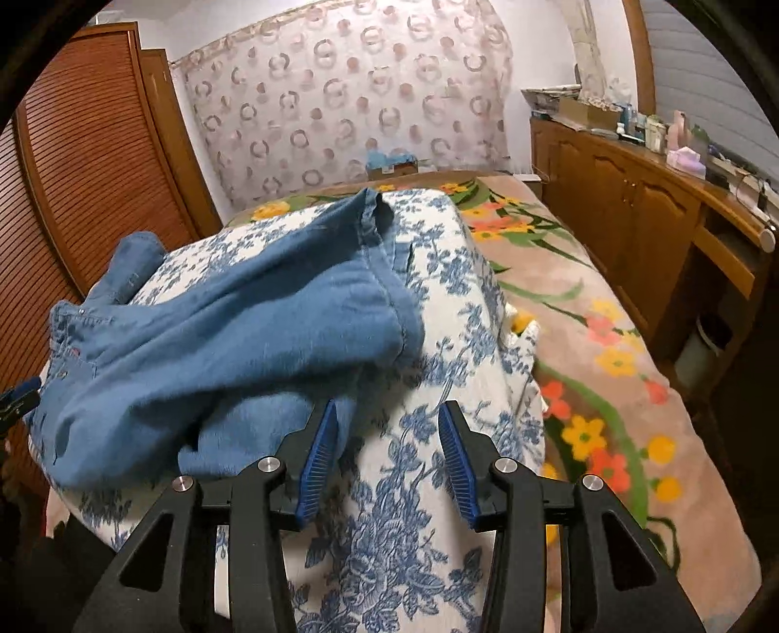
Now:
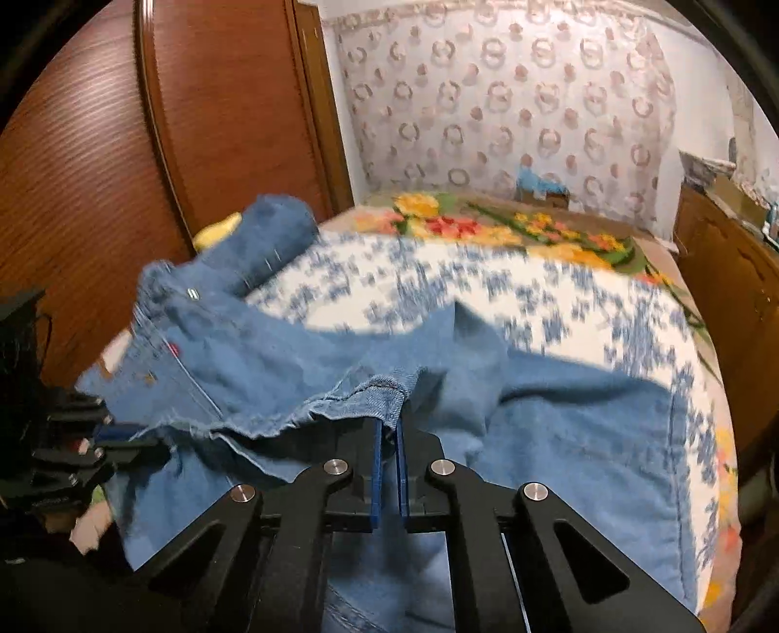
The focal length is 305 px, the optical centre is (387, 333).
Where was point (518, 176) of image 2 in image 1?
[367, 160]
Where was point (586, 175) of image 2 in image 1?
[431, 138]
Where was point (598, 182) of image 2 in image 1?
[444, 142]
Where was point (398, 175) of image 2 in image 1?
[258, 191]
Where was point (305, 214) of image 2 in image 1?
[152, 241]
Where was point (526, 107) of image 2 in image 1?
[362, 94]
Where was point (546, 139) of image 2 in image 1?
[385, 118]
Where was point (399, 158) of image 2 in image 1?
[256, 176]
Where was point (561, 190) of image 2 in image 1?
[408, 159]
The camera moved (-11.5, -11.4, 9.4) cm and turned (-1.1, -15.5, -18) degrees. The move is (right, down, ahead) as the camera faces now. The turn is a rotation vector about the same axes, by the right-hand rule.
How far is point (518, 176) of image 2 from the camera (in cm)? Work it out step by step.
Match in image 1: (367, 160)
Lens distortion: too large to triangulate
Estimated depth ≈ 159.9 cm
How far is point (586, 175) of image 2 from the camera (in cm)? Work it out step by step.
Match in image 1: (431, 138)
Lens distortion: too large to triangulate
Estimated depth ≈ 135.9 cm
